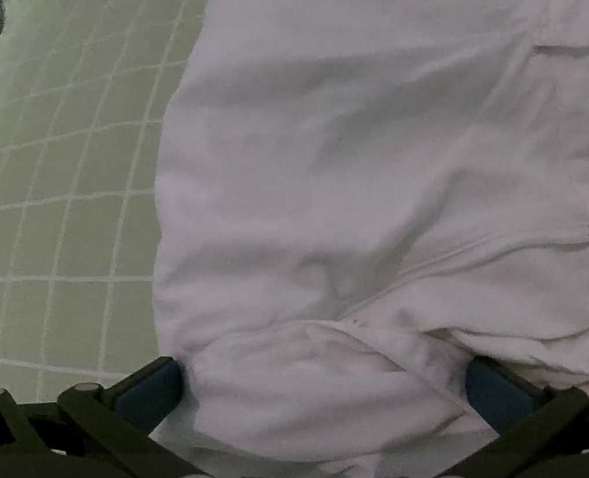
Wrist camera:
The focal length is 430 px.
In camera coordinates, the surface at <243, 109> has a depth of 15.6cm.
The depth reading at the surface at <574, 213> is 13.2cm.
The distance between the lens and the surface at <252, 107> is 15.5cm.
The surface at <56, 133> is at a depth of 22.7cm.
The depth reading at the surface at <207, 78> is 15.9cm.
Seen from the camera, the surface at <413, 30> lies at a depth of 15.0cm.
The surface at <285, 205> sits 14.5cm from the camera.
